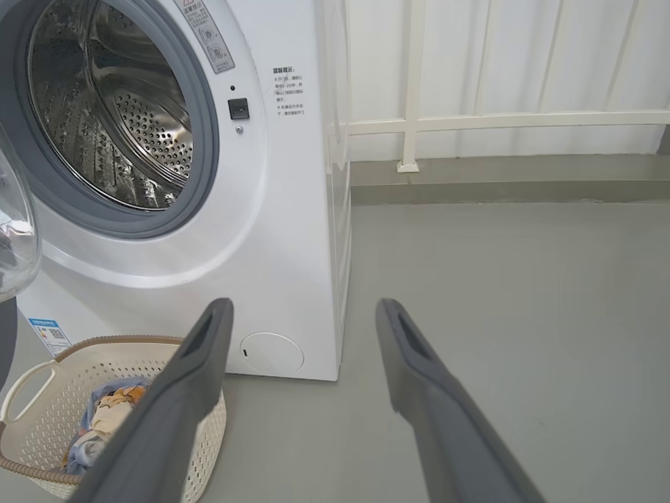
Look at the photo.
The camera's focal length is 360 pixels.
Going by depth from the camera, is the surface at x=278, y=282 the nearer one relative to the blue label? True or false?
True

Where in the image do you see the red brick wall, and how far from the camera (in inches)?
No red brick wall in view, so I can't say.

